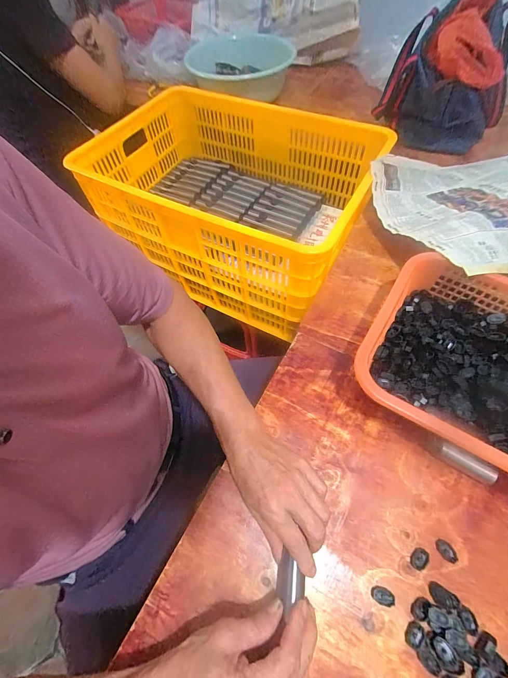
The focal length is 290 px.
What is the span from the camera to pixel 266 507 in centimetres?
29.6

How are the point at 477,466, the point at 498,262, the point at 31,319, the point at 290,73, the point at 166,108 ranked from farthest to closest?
the point at 290,73 → the point at 166,108 → the point at 498,262 → the point at 477,466 → the point at 31,319

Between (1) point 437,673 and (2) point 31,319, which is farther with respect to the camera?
(1) point 437,673

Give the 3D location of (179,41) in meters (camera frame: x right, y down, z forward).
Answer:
(-0.220, -0.884, 0.865)

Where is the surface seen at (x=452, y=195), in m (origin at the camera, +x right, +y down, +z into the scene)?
(0.393, -0.284, 0.574)

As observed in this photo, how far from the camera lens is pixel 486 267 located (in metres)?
0.404

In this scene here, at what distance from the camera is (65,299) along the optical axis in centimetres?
25.2

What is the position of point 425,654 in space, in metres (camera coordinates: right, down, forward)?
(0.169, 0.311, 0.287)

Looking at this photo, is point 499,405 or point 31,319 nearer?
point 31,319

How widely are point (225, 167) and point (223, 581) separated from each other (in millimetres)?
932

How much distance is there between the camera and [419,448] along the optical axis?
0.382 m

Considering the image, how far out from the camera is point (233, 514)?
1.169ft

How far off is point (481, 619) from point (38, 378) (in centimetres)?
47.6

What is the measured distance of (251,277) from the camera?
58.6 cm

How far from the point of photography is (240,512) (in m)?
0.357

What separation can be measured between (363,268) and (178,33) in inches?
37.13

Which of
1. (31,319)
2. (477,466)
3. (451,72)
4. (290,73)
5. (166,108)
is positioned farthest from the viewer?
(290,73)

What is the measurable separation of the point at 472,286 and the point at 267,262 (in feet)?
1.045

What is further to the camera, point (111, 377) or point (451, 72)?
point (451, 72)

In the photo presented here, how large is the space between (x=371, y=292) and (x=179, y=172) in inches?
26.48

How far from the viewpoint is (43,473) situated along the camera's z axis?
0.230m

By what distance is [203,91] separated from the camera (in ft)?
2.324

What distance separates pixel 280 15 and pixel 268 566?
1237mm
